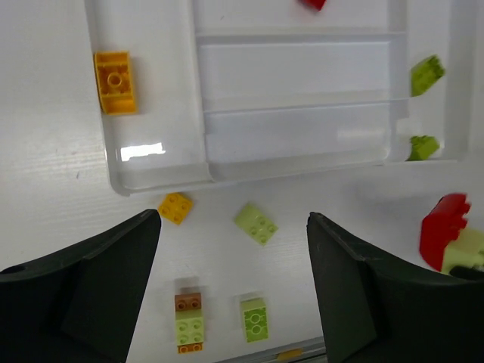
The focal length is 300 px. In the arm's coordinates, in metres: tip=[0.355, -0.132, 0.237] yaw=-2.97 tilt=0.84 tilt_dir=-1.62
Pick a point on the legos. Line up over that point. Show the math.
Legos: at (255, 223)
Going straight down, the gripper lands at: (196, 185)
Offset right in the picture ≈ 0.072 m
Offset up in the picture ≈ -0.047 m
Picture right, in the arm's axes = (cos(yaw), sin(yaw)) = (cos(-2.97), sin(-2.97)) = (-0.985, -0.171)
Picture up, in the arm's axes = (-sin(yaw), cos(yaw)) = (0.171, -0.985)
Move = offset right × picture right + offset up × picture up = 0.072 × (-0.985, -0.171) + (-0.047) × (0.171, -0.985) = (-0.079, 0.034) m
Goal = tip + move = (0.355, -0.132) + (-0.079, 0.034) = (0.276, -0.098) m
Length of the move = √((-0.079)² + 0.034²) = 0.086 m
Already lined up (within 0.02 m)? 0.086 ≥ 0.02, so no
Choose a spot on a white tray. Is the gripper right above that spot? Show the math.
White tray: at (151, 178)
Going straight down, the gripper lands at: (196, 185)
Offset right in the picture ≈ -0.051 m
Offset up in the picture ≈ 0.009 m
Picture right, in the arm's axes = (cos(yaw), sin(yaw)) = (cos(-2.97), sin(-2.97)) = (-0.985, -0.171)
Picture up, in the arm's axes = (-sin(yaw), cos(yaw)) = (0.171, -0.985)
Move = offset right × picture right + offset up × picture up = -0.051 × (-0.985, -0.171) + 0.009 × (0.171, -0.985) = (0.052, 0.000) m
Goal = tip + move = (0.355, -0.132) + (0.052, 0.000) = (0.407, -0.132) m
Length of the move = √(0.052² + 0.000²) = 0.052 m
Lined up (within 0.02 m)? 0.052 ≥ 0.02, so no
